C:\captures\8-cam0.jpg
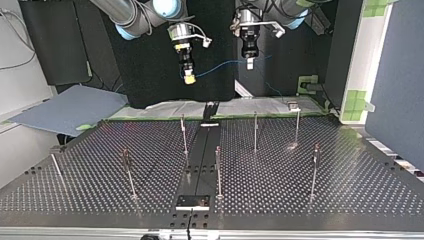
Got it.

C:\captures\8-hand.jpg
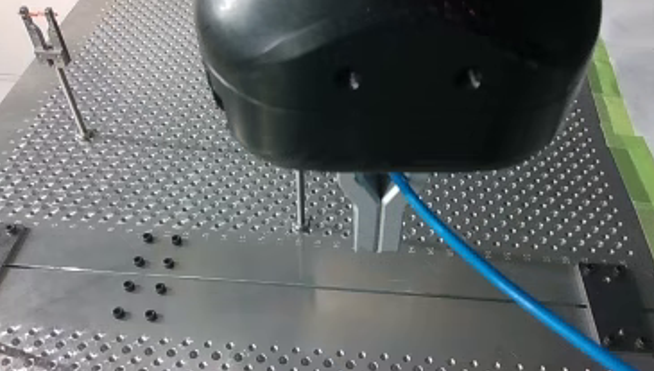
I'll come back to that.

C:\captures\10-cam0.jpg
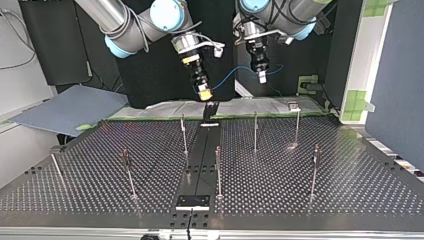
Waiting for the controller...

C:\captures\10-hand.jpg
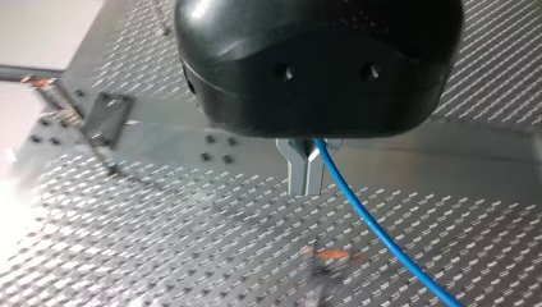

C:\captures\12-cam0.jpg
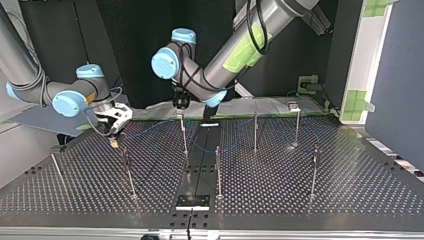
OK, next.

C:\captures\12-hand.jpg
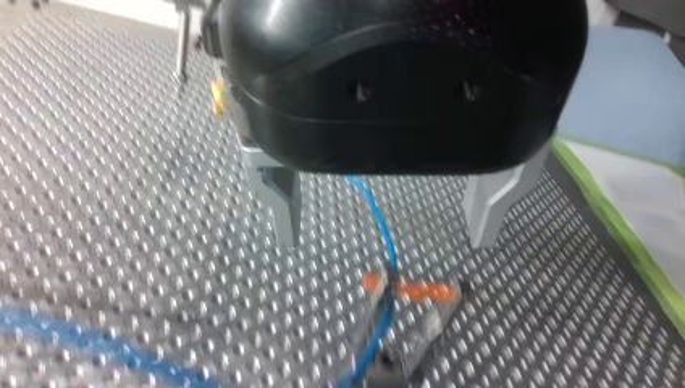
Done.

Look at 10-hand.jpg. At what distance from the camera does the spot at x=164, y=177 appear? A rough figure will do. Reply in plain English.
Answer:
51 cm.
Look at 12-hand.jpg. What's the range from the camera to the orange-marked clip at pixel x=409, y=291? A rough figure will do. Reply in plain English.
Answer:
It's 42 cm away.
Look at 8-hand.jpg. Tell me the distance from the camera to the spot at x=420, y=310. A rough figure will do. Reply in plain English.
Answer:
Around 52 cm.
